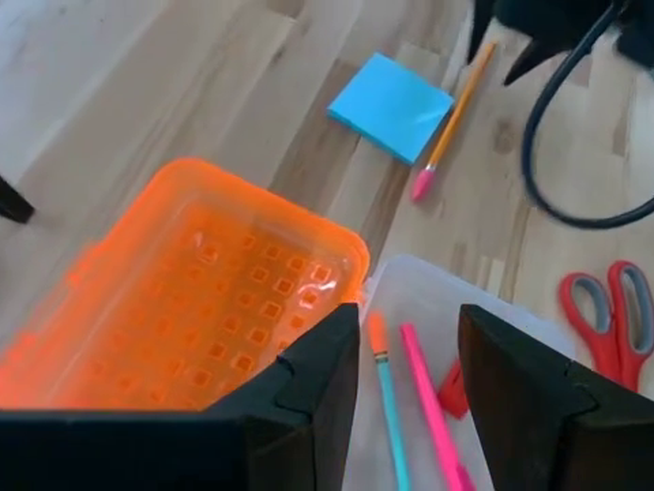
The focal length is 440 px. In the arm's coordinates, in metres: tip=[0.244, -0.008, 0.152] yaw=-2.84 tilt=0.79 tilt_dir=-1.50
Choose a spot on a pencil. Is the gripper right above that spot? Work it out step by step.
Pencil: at (425, 176)
Spot straight below the gripper: (329, 395)
Error right in the image ≈ 0.063 m
Error up in the image ≈ 0.156 m
Image right, in the arm's axes = (cos(yaw), sin(yaw)) = (cos(-2.84), sin(-2.84)) = (-0.955, -0.297)
Image up, in the arm's axes = (-sin(yaw), cos(yaw)) = (0.297, -0.955)
Move = error right · image right + error up · image up = 0.063 · (-0.955, -0.297) + 0.156 · (0.297, -0.955) = (-0.014, -0.168) m
Goal = tip + move = (0.244, -0.008) + (-0.014, -0.168) = (0.230, -0.176) m
Distance to move = √((-0.014)² + (-0.168)²) = 0.169 m
Lined up (within 0.02 m)? 0.169 ≥ 0.02, so no
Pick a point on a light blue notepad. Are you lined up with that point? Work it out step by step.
Light blue notepad: at (390, 104)
Spot straight below the gripper: (329, 395)
Error right in the image ≈ 0.037 m
Error up in the image ≈ 0.220 m
Image right, in the arm's axes = (cos(yaw), sin(yaw)) = (cos(-2.84), sin(-2.84)) = (-0.955, -0.297)
Image up, in the arm's axes = (-sin(yaw), cos(yaw)) = (0.297, -0.955)
Move = error right · image right + error up · image up = 0.037 · (-0.955, -0.297) + 0.220 · (0.297, -0.955) = (0.030, -0.221) m
Goal = tip + move = (0.244, -0.008) + (0.030, -0.221) = (0.274, -0.229) m
Distance to move = √(0.030² + (-0.221)²) = 0.223 m
Lined up (within 0.02 m)? 0.223 ≥ 0.02, so no
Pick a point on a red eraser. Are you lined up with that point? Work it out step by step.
Red eraser: at (450, 394)
Spot straight below the gripper: (329, 395)
Error right in the image ≈ 0.073 m
Error up in the image ≈ 0.001 m
Image right, in the arm's axes = (cos(yaw), sin(yaw)) = (cos(-2.84), sin(-2.84)) = (-0.955, -0.297)
Image up, in the arm's axes = (-sin(yaw), cos(yaw)) = (0.297, -0.955)
Move = error right · image right + error up · image up = 0.073 · (-0.955, -0.297) + 0.001 · (0.297, -0.955) = (-0.069, -0.023) m
Goal = tip + move = (0.244, -0.008) + (-0.069, -0.023) = (0.175, -0.031) m
Distance to move = √((-0.069)² + (-0.023)²) = 0.073 m
Lined up (within 0.02 m)? 0.073 ≥ 0.02, so no
